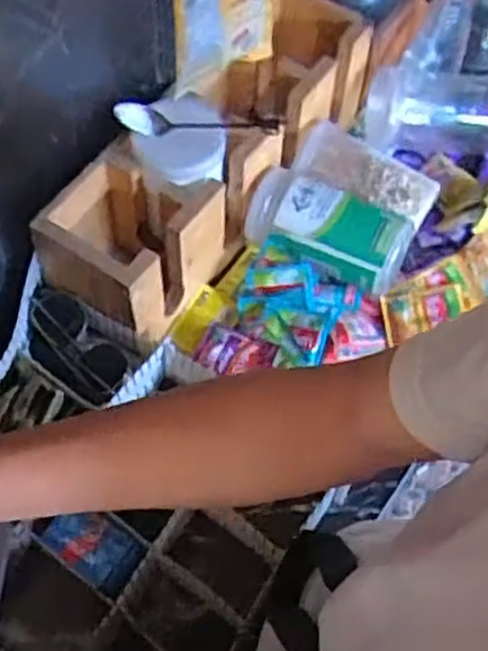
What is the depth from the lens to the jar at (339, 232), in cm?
88.1
